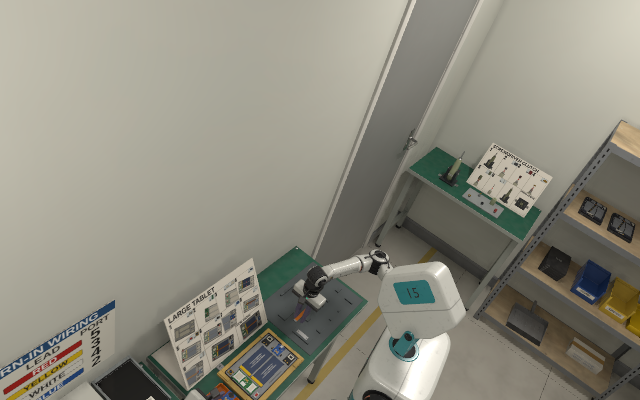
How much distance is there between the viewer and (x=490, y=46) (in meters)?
3.009

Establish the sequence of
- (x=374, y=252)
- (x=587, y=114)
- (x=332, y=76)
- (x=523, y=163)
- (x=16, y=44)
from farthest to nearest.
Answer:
(x=523, y=163), (x=587, y=114), (x=374, y=252), (x=332, y=76), (x=16, y=44)

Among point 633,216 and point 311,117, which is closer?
point 311,117

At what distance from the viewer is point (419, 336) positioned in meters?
1.445

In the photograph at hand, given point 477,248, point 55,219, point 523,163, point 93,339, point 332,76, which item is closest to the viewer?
point 55,219

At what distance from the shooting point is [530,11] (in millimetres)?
2805

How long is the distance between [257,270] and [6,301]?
1181 millimetres

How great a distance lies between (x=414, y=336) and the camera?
1458mm

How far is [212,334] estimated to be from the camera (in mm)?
1762

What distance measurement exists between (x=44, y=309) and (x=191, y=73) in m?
0.662

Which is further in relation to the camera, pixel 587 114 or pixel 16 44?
pixel 587 114

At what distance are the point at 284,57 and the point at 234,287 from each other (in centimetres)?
87.9

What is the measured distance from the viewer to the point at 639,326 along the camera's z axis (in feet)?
9.559

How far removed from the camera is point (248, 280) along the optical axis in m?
1.881

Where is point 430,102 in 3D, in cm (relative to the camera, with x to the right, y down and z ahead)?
(63.9, -56.4, 284.3)

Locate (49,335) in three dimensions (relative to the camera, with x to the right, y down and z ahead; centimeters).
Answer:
(-68.6, 34.3, 124.6)

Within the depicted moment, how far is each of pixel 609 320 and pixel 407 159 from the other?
151.7 centimetres

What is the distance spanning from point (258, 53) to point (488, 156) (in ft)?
7.505

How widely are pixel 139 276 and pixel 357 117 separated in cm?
110.1

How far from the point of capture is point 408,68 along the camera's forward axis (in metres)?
2.236

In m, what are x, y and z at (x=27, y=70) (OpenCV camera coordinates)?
(-0.476, -0.211, 0.800)

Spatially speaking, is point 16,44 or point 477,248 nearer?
point 16,44

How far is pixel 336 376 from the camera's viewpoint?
9.082 ft
